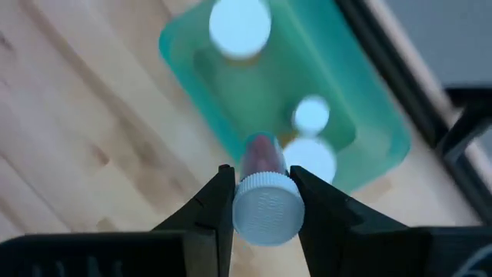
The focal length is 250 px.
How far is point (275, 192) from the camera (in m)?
0.085
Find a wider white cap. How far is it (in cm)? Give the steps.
Pixel: (240, 23)
Endpoints: (209, 29), (270, 29)
Apparent size = 270 - 209 = 61 px
Real size ≈ 4.4 cm
Depth = focal length · real size / apparent size = 250 · 4.4 / 61 = 18.0 cm
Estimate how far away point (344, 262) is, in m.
0.061
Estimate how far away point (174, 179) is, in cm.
26.4
